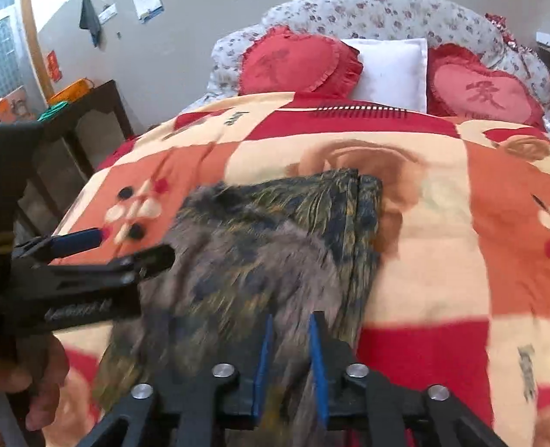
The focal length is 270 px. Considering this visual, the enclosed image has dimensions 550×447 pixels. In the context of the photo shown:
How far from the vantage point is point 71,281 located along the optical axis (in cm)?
10.5

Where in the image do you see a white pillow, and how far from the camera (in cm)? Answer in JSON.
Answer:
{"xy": [393, 73], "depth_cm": 62.0}

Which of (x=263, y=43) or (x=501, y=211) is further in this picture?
(x=263, y=43)

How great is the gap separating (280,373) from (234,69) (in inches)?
39.40

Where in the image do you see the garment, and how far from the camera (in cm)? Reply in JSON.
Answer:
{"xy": [293, 220], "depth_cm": 27.0}

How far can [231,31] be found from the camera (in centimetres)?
104.4

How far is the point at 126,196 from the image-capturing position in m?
0.386

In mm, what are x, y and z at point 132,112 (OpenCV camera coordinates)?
(-983, -785, 1539)

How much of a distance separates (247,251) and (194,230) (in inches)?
2.98

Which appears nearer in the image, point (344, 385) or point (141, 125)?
point (344, 385)

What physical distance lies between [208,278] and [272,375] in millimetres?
114

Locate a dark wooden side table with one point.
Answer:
(71,135)

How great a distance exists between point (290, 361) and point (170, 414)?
11.0cm

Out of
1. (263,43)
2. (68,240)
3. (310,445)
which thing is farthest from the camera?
(263,43)

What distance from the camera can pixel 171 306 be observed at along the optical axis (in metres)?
0.216

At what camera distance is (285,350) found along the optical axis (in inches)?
6.26

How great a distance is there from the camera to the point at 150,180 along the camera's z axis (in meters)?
0.385

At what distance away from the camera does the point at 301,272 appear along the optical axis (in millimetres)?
222

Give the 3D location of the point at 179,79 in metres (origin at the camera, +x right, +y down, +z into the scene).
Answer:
(-0.551, -0.831, 1.297)

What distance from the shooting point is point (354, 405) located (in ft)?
0.196
